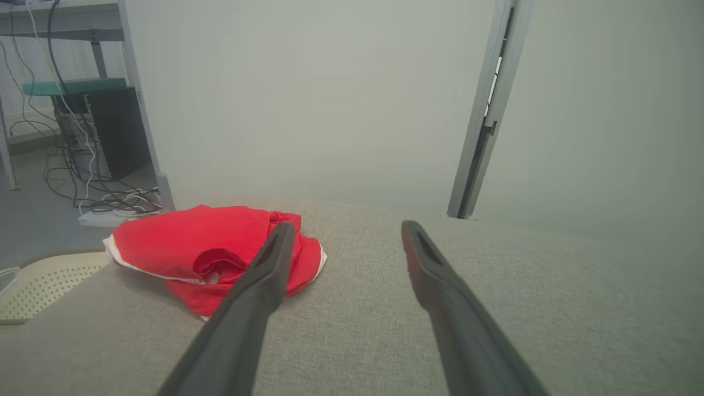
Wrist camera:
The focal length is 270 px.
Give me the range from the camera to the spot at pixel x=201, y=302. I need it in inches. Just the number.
9.2
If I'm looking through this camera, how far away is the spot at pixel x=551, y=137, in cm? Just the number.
61.3
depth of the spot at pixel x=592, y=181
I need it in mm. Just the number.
630
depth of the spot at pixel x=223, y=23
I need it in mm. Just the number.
652
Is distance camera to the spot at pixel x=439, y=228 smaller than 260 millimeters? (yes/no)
no
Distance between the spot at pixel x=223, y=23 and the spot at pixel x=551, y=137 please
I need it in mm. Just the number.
836
